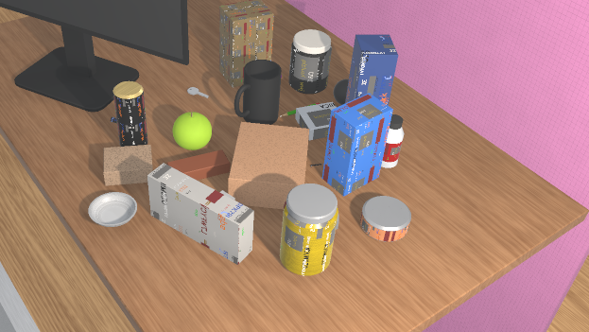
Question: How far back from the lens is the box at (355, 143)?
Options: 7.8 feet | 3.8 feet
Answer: 3.8 feet

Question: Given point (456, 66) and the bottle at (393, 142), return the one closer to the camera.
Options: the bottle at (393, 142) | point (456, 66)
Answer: the bottle at (393, 142)

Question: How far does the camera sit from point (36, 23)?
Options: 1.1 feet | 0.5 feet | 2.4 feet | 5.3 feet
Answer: 5.3 feet

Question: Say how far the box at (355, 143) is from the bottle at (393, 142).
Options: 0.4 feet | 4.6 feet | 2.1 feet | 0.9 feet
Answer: 0.4 feet

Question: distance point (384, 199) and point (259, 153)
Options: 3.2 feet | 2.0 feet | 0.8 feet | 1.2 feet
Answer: 0.8 feet

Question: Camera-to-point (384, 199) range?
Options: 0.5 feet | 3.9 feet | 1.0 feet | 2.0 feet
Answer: 3.9 feet

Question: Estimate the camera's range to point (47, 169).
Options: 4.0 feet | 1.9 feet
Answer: 4.0 feet

